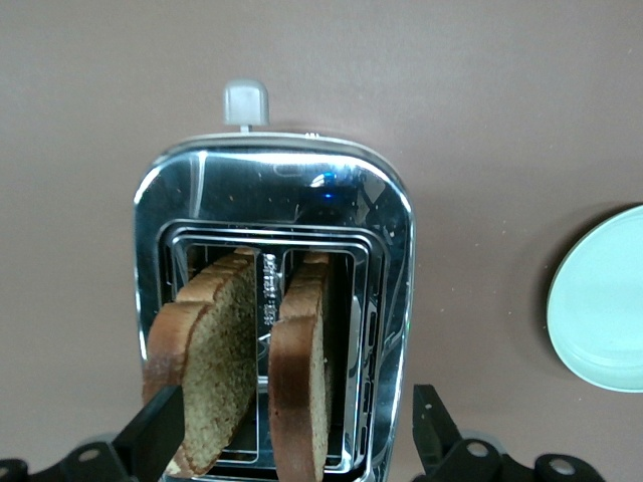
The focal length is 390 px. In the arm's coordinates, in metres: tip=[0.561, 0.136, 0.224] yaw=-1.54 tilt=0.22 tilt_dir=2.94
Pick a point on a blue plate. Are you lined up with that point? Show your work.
Blue plate: at (595, 306)
Spot straight below the gripper: (301, 385)
Gap right in the image ≈ 0.273 m
Gap up in the image ≈ -0.073 m (as if seen from straight overhead; perspective puts the point's pixel above the landing spot)
Image right, in the arm's axes = (cos(yaw), sin(yaw)) = (cos(-1.54), sin(-1.54)) = (0.031, -1.000)
Image up, in the arm's axes = (-sin(yaw), cos(yaw)) = (1.000, 0.031)
Move = gap right × image right + gap up × image up = 0.273 × (0.031, -1.000) + (-0.073) × (1.000, 0.031) = (-0.065, -0.275) m
Goal = tip + move = (0.561, 0.136) + (-0.065, -0.275) = (0.496, -0.139) m
Length of the move = √((-0.065)² + (-0.275)²) = 0.283 m
Lined up (within 0.02 m)? 0.283 ≥ 0.02, so no
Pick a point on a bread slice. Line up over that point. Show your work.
Bread slice: at (202, 340)
Spot straight below the gripper: (301, 385)
Gap right in the image ≈ -0.050 m
Gap up in the image ≈ 0.009 m
Image right, in the arm's axes = (cos(yaw), sin(yaw)) = (cos(-1.54), sin(-1.54)) = (0.031, -1.000)
Image up, in the arm's axes = (-sin(yaw), cos(yaw)) = (1.000, 0.031)
Move = gap right × image right + gap up × image up = -0.050 × (0.031, -1.000) + 0.009 × (1.000, 0.031) = (0.007, 0.050) m
Goal = tip + move = (0.561, 0.136) + (0.007, 0.050) = (0.568, 0.186) m
Length of the move = √(0.007² + 0.050²) = 0.050 m
Lined up before moving (within 0.02 m)? 0.050 ≥ 0.02, so no
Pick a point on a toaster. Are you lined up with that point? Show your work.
Toaster: at (282, 196)
Spot straight below the gripper: (301, 385)
Gap right in the image ≈ -0.011 m
Gap up in the image ≈ 0.074 m
Image right, in the arm's axes = (cos(yaw), sin(yaw)) = (cos(-1.54), sin(-1.54)) = (0.031, -1.000)
Image up, in the arm's axes = (-sin(yaw), cos(yaw)) = (1.000, 0.031)
Move = gap right × image right + gap up × image up = -0.011 × (0.031, -1.000) + 0.074 × (1.000, 0.031) = (0.074, 0.013) m
Goal = tip + move = (0.561, 0.136) + (0.074, 0.013) = (0.635, 0.149) m
Length of the move = √(0.074² + 0.013²) = 0.075 m
Lined up (within 0.02 m)? 0.075 ≥ 0.02, so no
